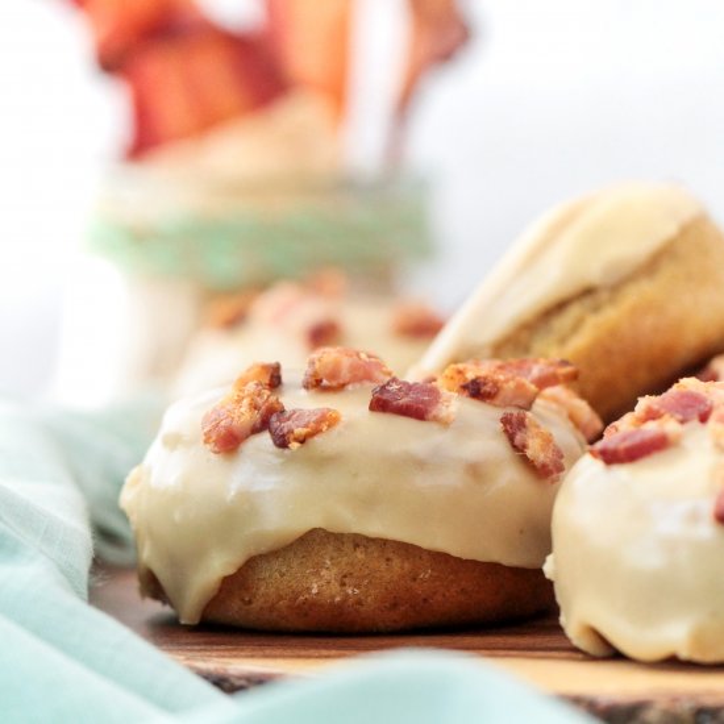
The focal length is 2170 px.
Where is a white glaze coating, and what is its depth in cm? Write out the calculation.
Position in the image: (338, 489)
Endpoints: (121, 504), (579, 453)
Size in pixels = √((579 − 121)² + (504 − 453)²) = 461 px
Physical size ≈ 6.8 cm
Depth = focal length × physical size / size in pixels = 2170 × 6.8 / 461 = 32.0 cm
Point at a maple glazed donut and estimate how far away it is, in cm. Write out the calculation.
Position in the image: (358, 494)
Endpoints: (133, 525), (599, 431)
Size in pixels = √((599 − 133)² + (525 − 431)²) = 475 px
Physical size ≈ 7.0 cm
Depth = focal length × physical size / size in pixels = 2170 × 7.0 / 475 = 32.0 cm
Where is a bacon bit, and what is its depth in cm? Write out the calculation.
Position in the image: (507, 379)
Endpoints: (440, 383), (577, 375)
Size in pixels = √((577 − 440)² + (383 − 375)²) = 137 px
Physical size ≈ 2.1 cm
Depth = focal length × physical size / size in pixels = 2170 × 2.1 / 137 = 33.3 cm
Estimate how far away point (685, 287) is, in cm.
37.1
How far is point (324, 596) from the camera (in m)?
0.320
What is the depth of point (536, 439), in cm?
32.6
